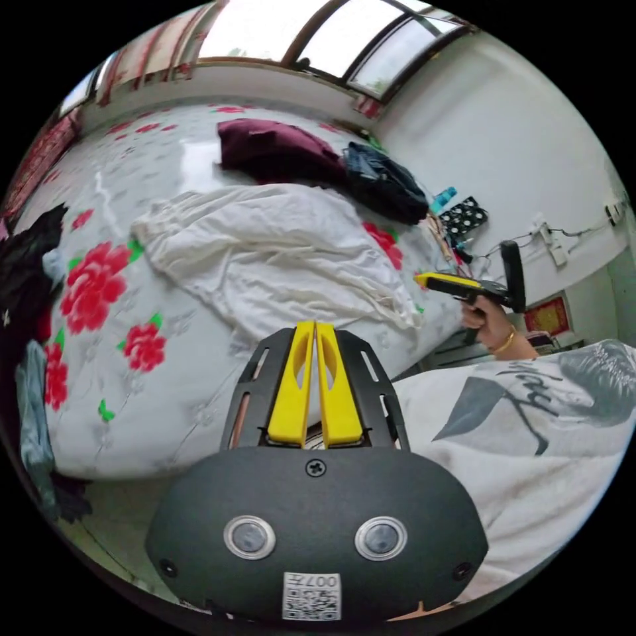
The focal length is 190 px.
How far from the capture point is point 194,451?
239 millimetres

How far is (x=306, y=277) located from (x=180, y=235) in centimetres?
33.1

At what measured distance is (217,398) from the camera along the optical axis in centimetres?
28.5

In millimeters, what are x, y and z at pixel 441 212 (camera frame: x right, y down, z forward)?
(1022, -937, 1222)

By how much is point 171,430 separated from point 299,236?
0.55m

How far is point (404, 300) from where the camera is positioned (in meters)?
0.59

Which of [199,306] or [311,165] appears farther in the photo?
[311,165]

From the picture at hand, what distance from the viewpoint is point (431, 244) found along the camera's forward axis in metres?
0.93

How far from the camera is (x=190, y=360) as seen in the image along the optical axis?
286mm

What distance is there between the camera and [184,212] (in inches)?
14.39

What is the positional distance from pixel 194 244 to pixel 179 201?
196 millimetres

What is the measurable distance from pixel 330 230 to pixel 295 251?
0.552 feet

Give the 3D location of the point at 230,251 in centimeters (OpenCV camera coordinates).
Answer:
(-21.5, -17.0, 39.2)

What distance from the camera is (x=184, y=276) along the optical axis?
32.5cm

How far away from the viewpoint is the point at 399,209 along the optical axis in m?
0.73

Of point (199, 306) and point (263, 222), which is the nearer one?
point (199, 306)

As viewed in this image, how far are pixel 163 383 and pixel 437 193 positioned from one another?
82.16 inches

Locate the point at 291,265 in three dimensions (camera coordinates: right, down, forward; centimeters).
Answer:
(-7.6, -14.5, 45.0)

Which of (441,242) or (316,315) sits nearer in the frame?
(316,315)

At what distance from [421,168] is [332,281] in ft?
6.06

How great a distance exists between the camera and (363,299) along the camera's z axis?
51.0cm

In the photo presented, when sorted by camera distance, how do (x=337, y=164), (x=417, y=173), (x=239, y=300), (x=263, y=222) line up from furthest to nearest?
(x=417, y=173)
(x=337, y=164)
(x=263, y=222)
(x=239, y=300)

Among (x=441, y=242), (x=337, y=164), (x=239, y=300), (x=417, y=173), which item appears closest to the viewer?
(x=239, y=300)
